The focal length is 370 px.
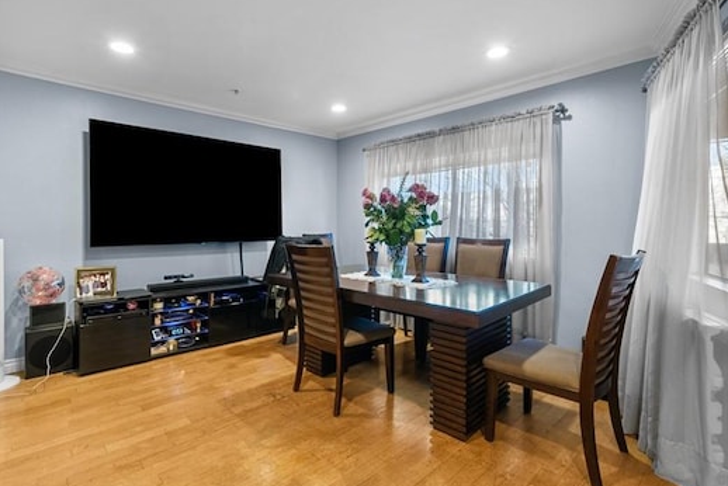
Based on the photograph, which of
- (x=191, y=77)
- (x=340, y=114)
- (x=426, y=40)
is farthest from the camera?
(x=340, y=114)

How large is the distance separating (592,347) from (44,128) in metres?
4.11

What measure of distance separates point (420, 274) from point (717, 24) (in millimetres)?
1918

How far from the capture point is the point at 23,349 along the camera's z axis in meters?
2.85

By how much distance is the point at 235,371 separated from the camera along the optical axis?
9.72 ft

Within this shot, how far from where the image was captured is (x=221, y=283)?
377cm

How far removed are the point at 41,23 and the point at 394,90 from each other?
2725mm

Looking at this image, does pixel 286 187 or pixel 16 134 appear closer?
pixel 16 134

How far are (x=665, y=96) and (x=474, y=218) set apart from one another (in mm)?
1749

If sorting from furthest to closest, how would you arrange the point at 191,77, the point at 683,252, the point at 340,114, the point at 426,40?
the point at 340,114 → the point at 191,77 → the point at 426,40 → the point at 683,252

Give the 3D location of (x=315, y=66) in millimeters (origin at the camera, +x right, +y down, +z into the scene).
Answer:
(-407, -1445, 2998)

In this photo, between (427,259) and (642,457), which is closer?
(642,457)

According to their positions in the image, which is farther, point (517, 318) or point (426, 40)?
point (517, 318)

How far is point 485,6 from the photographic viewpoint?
2.23 metres

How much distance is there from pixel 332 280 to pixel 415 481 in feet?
3.53

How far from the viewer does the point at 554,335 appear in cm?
330

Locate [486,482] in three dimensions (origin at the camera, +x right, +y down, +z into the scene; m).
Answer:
(0.55, 1.09, 1.78)

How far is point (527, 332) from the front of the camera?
3370 millimetres

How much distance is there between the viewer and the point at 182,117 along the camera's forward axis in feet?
12.2

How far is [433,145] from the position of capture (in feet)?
13.4

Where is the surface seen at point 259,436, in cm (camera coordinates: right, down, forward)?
(-59, 108, 208)

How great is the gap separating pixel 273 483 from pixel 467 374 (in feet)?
3.69

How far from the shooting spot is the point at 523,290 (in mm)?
2412
